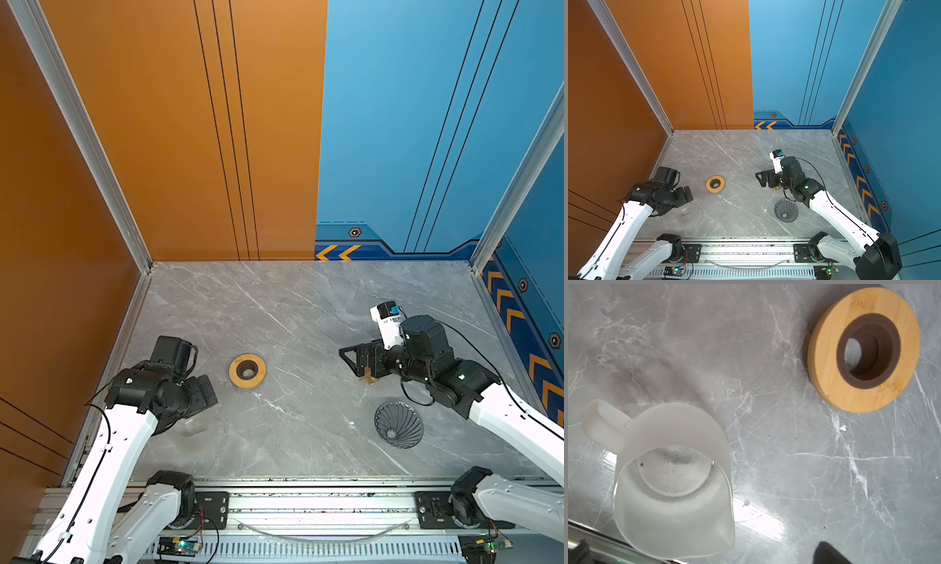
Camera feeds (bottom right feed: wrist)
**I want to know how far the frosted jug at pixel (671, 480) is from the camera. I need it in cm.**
21.8 cm

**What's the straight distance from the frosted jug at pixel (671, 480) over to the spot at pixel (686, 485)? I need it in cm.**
1.5 cm

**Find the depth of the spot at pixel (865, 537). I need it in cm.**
30.6 cm

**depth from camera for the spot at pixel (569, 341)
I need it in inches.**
6.6 in

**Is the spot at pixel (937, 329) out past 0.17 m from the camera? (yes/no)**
yes

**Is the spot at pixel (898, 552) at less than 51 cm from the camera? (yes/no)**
yes

